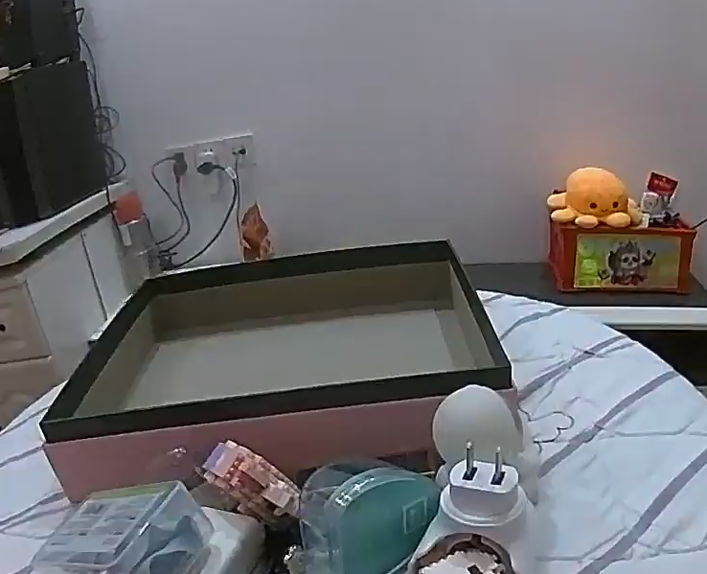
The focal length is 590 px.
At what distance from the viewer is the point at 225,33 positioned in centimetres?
139.9

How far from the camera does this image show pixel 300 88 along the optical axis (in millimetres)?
1433

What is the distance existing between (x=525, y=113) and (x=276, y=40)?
2.082ft

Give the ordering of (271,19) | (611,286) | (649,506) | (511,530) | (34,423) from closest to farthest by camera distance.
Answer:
(511,530) < (649,506) < (34,423) < (611,286) < (271,19)

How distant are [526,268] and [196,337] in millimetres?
1095

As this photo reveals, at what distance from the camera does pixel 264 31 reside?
1.39 meters

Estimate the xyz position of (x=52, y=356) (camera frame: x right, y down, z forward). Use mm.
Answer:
(-668, 121, 1184)

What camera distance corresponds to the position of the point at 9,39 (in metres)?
1.17

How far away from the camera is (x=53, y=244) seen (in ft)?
4.06

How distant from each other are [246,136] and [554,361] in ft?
4.10

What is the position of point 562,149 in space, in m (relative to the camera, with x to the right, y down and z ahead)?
(0.505, -0.360, 1.391)

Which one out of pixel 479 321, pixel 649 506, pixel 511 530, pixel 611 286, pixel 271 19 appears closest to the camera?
pixel 511 530

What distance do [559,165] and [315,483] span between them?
132.8cm

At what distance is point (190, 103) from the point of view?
1479mm

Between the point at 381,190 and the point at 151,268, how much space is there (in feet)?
2.10

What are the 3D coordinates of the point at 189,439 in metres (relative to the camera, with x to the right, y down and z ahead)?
(-0.093, 0.081, 0.314)

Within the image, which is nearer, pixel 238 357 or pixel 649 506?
pixel 649 506

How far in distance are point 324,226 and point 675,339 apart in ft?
2.97

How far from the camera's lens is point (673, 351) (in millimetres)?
1140

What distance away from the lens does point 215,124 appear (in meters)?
1.49

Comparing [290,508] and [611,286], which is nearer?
[290,508]

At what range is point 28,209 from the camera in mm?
1272
